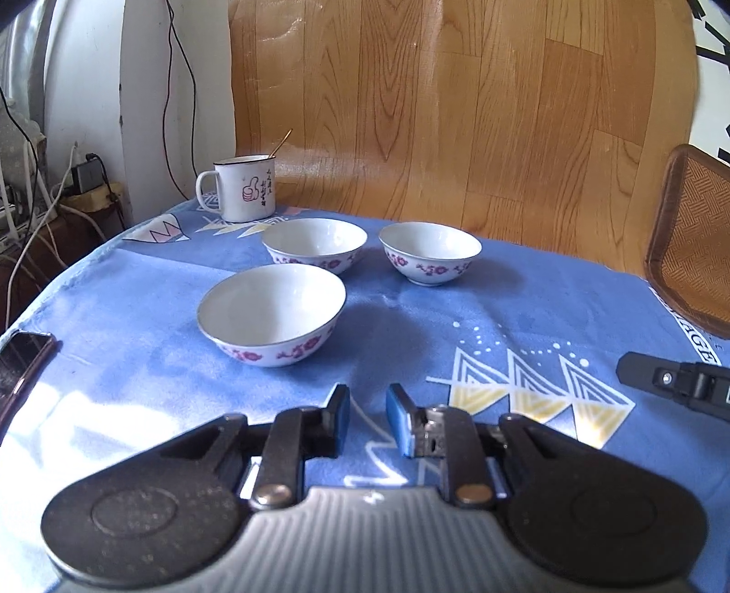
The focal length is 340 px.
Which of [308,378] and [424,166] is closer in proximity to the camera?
[308,378]

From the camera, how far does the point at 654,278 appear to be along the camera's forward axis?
36.7cm

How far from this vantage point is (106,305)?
0.237 meters

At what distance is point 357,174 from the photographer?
494 mm

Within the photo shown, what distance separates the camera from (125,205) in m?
0.466

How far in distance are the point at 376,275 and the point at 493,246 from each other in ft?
0.597

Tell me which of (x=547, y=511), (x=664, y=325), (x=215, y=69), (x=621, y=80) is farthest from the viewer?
(x=215, y=69)

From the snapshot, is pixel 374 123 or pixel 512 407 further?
pixel 374 123

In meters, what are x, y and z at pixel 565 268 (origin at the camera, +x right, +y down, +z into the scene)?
(0.232, -0.051, 0.361)

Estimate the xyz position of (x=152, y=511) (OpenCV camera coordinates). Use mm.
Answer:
(-41, 37, 45)

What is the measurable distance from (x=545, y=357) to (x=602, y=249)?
31.9 cm

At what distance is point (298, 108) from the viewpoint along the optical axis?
462 millimetres

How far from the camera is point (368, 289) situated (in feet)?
0.911

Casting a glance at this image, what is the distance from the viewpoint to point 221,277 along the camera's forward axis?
28.4cm

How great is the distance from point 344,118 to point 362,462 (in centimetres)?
48.0

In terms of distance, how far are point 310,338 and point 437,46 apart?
0.443 m

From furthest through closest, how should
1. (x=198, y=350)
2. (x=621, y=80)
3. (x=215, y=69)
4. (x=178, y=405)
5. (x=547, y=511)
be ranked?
(x=215, y=69), (x=621, y=80), (x=198, y=350), (x=178, y=405), (x=547, y=511)

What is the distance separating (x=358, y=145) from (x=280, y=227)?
10.13 inches

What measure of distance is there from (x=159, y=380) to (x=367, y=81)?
465 millimetres

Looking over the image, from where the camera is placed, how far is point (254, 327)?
21.0 centimetres

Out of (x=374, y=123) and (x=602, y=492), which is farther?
(x=374, y=123)

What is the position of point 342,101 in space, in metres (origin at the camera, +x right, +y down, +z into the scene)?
(-0.046, -0.317, 0.442)

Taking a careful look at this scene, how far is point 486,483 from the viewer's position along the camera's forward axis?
6.2cm
